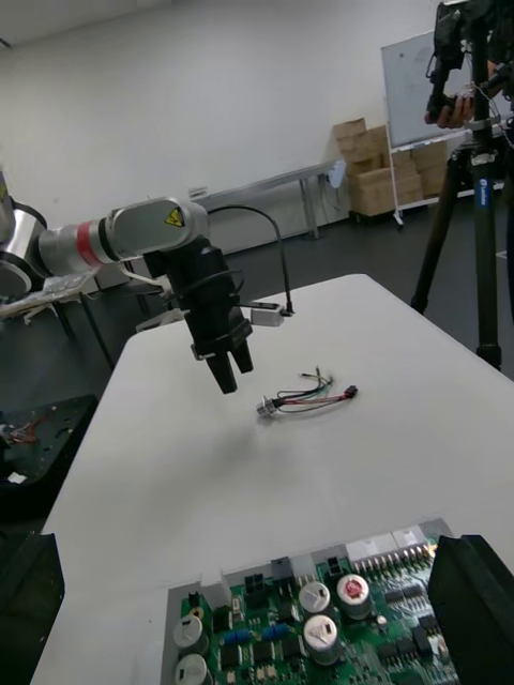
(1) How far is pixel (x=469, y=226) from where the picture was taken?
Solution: About 425 cm.
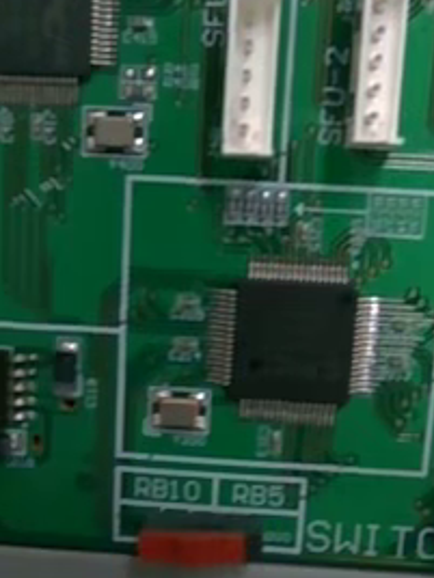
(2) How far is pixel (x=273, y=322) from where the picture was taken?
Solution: About 7 cm.
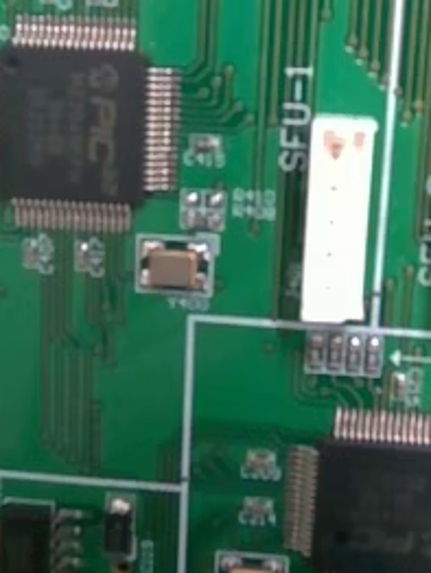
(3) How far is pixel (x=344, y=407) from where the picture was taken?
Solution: About 6 cm.
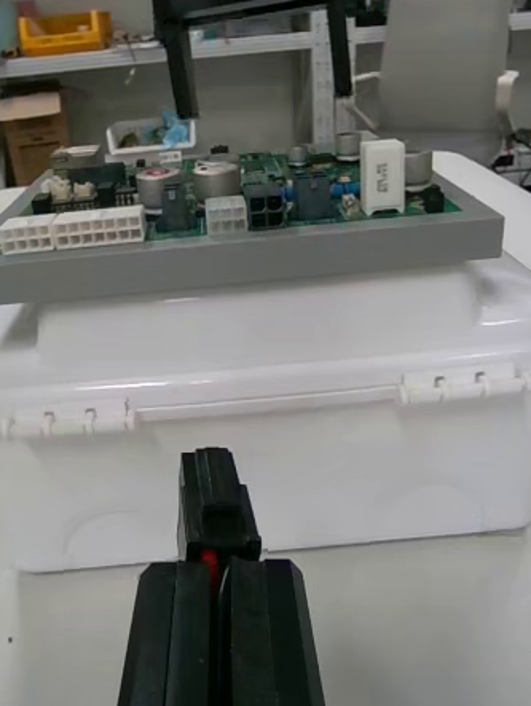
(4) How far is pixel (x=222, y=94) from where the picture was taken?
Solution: About 276 cm.
